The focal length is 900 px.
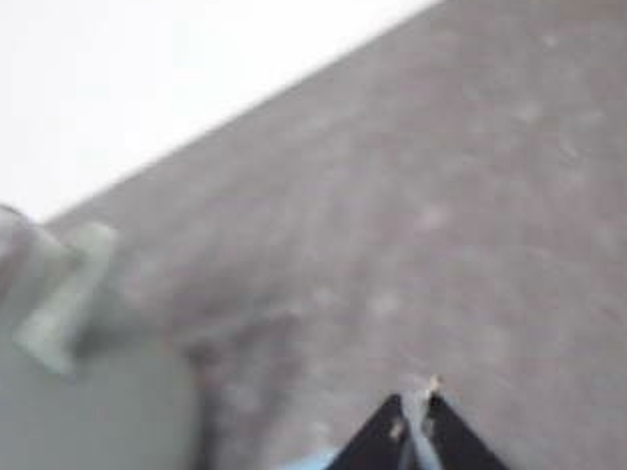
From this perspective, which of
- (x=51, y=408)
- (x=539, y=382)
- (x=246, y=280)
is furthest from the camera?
(x=246, y=280)

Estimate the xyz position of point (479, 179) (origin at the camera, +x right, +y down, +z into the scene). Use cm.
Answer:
(9.1, -3.1, 49.4)

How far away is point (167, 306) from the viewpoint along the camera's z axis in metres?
0.63

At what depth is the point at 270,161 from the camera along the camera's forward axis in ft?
2.36

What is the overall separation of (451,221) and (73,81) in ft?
1.69

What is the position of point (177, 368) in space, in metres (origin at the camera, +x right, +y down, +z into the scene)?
(-0.065, 0.064, 0.446)

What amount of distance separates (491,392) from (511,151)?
17.8cm

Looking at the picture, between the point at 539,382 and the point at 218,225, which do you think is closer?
the point at 539,382

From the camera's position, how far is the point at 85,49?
0.85 m

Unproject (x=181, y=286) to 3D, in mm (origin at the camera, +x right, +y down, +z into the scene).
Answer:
(-90, 36, 641)

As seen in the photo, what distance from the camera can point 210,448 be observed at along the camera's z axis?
1.512 ft

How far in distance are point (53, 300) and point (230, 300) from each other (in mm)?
201

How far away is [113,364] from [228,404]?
0.10 metres

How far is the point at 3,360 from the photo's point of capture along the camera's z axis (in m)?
0.36

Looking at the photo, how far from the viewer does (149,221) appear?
0.78 metres

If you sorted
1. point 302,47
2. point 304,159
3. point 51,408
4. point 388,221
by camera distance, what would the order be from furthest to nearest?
point 302,47 → point 304,159 → point 388,221 → point 51,408

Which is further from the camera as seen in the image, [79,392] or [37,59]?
[37,59]

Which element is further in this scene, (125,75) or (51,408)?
(125,75)

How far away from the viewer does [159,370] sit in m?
0.43

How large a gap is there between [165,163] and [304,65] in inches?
6.70

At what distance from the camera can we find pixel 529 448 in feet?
1.06

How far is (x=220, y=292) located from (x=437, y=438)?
0.48 metres

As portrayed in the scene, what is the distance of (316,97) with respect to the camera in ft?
2.52
